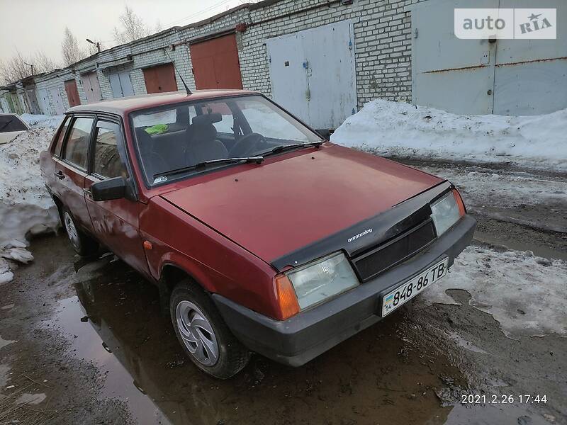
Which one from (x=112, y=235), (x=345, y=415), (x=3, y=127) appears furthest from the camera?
(x=3, y=127)

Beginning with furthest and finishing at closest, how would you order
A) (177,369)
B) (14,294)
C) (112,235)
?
(14,294)
(112,235)
(177,369)

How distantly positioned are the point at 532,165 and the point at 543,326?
157 inches

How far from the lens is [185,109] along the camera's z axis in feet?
9.89

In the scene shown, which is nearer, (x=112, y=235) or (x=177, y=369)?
(x=177, y=369)

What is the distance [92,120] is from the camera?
10.7 ft

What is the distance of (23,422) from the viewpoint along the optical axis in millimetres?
2172

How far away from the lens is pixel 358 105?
9492 millimetres

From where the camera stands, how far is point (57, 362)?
8.75 ft

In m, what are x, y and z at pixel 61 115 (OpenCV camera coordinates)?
(-16.19, -7.10, 28.14)

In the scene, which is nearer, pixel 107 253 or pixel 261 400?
pixel 261 400

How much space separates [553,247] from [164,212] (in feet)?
10.3

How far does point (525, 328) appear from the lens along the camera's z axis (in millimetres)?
2365

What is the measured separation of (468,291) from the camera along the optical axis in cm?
279

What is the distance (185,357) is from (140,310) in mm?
833

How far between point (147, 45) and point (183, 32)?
334cm

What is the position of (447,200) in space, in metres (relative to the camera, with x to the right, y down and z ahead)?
(1.06, -0.08, 2.49)

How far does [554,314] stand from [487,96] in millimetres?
5841

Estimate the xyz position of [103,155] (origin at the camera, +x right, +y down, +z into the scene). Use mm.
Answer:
(-1408, -445, 3016)

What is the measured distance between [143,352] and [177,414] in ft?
2.24

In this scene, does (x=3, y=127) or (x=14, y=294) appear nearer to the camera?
(x=14, y=294)

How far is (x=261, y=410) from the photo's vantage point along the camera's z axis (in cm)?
205

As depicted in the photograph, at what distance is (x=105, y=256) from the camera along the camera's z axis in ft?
14.0
